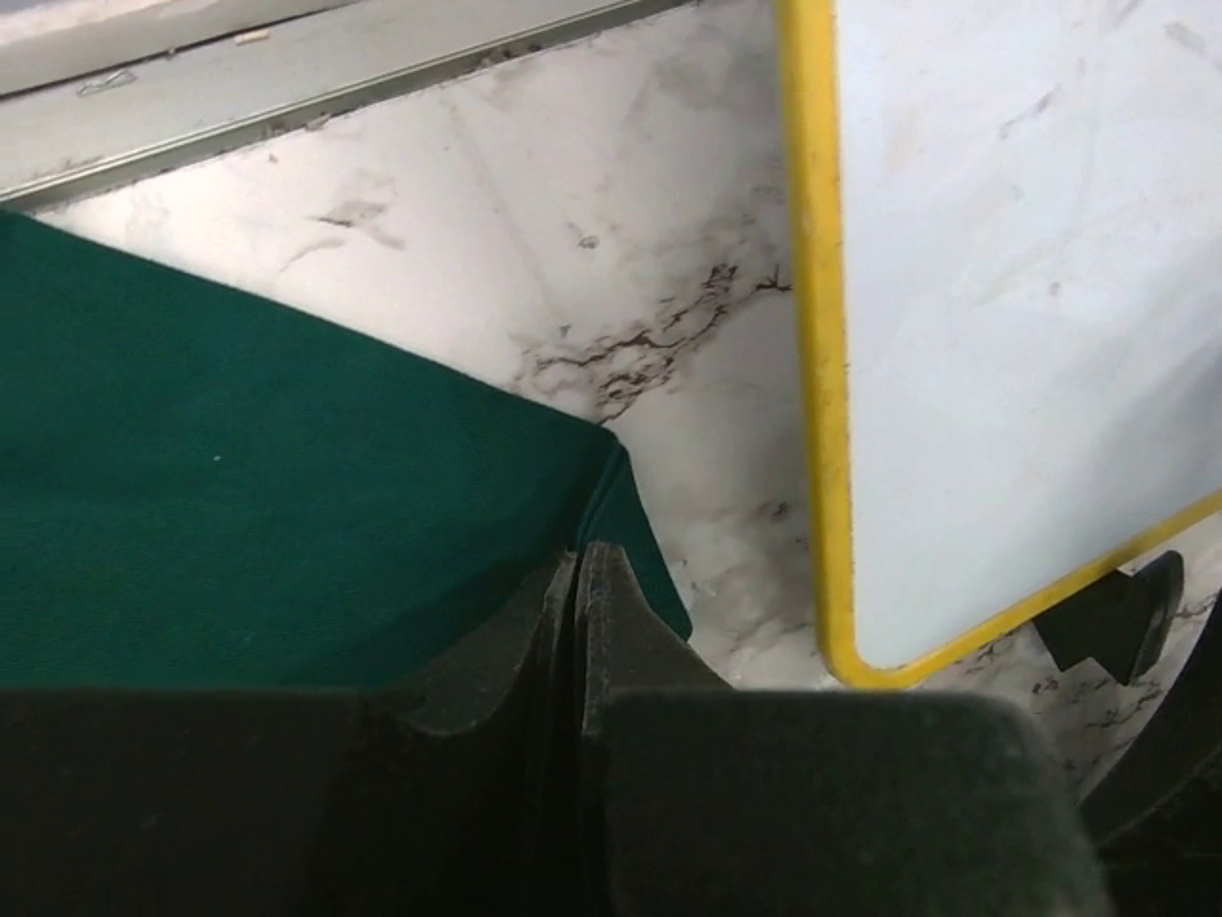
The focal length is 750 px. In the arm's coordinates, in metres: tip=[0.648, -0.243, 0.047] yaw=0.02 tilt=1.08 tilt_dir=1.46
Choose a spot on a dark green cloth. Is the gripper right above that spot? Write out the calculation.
Dark green cloth: at (256, 495)
Going straight down, the gripper lands at: (567, 565)
Gap right in the picture ≈ -0.063 m
Gap up in the picture ≈ 0.012 m
Picture right, in the arm's axes = (cos(yaw), sin(yaw)) = (cos(0.02), sin(0.02)) = (1.000, 0.020)
Picture up, in the arm's axes = (-sin(yaw), cos(yaw)) = (-0.020, 1.000)
Move = gap right × picture right + gap up × picture up = -0.063 × (1.000, 0.020) + 0.012 × (-0.020, 1.000) = (-0.063, 0.011) m
Goal = tip + move = (0.648, -0.243) + (-0.063, 0.011) = (0.585, -0.232) m
Distance to move = √((-0.063)² + 0.011²) = 0.064 m
Lined up (within 0.02 m)? 0.064 ≥ 0.02, so no
